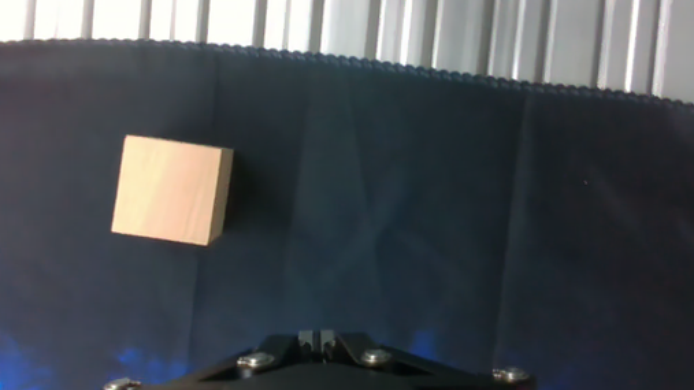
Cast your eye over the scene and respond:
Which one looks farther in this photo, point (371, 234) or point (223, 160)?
point (371, 234)

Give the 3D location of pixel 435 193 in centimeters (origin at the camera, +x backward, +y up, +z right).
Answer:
(-43.4, 0.1, 6.2)

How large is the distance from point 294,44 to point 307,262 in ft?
0.500

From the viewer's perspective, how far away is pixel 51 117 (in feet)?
1.380

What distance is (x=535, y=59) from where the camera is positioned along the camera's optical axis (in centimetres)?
43.1

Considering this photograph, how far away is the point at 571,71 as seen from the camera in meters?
0.432

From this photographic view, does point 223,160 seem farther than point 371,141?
No

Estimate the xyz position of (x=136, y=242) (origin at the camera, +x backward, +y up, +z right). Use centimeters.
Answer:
(-43.1, -3.3, -14.7)

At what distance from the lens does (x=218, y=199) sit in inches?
15.35

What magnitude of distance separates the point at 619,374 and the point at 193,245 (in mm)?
310

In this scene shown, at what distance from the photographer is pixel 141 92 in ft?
1.381

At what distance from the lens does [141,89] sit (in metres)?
0.421

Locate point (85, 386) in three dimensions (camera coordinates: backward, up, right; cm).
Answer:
(-43.8, -13.5, -18.4)

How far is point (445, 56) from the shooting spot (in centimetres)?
42.9

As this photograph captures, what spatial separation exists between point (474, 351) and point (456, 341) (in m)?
0.014

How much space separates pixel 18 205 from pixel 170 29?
0.162 metres

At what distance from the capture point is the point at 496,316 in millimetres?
441

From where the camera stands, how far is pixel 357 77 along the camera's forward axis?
0.426m

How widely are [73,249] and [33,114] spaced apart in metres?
0.097

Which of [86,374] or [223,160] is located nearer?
[223,160]

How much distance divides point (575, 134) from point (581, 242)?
75mm
